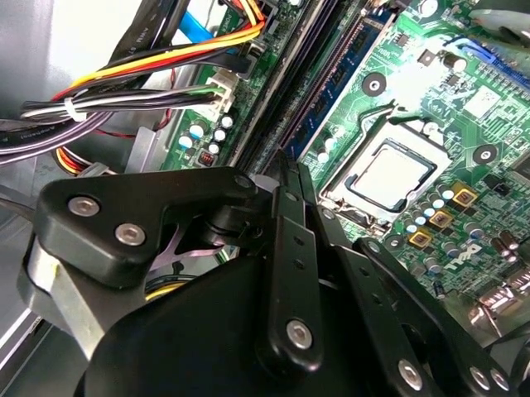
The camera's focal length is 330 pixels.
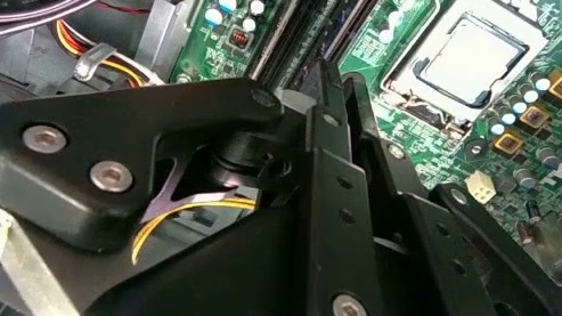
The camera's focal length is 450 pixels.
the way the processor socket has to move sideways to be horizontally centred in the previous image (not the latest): left.
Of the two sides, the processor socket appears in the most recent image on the right.
